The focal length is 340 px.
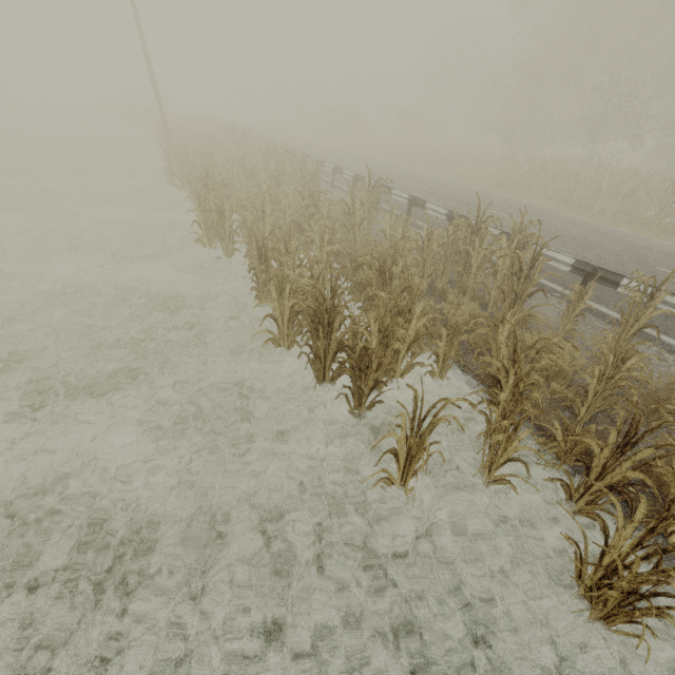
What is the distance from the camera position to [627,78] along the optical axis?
19.1 meters

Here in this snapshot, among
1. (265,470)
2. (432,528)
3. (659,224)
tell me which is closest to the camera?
(432,528)

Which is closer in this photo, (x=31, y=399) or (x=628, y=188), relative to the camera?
(x=31, y=399)

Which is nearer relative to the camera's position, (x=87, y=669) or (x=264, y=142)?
(x=87, y=669)

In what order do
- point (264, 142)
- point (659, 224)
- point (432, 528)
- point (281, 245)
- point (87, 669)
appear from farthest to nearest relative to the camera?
point (264, 142) > point (659, 224) > point (281, 245) > point (432, 528) > point (87, 669)

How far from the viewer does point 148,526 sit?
3756mm

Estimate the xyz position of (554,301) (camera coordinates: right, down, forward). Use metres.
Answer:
(4.88, -0.82, 7.59)

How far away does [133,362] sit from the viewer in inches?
235

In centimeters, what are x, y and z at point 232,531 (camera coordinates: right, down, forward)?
(-117, 215, 375)

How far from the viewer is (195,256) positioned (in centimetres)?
984

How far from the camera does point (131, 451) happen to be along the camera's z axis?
452 cm

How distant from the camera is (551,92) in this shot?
30.8 meters

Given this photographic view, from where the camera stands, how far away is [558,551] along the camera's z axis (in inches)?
146

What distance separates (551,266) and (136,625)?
10.4m

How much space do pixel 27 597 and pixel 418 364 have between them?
513 centimetres

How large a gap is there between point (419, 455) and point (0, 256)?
1213cm

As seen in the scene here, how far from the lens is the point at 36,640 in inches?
116

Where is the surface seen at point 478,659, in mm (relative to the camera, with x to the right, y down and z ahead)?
(1239, 2834, 2969)

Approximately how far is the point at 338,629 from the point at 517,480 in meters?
2.79

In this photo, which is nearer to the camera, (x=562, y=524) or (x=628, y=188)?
(x=562, y=524)

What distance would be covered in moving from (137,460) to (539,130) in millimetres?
31839

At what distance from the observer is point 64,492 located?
13.2 ft
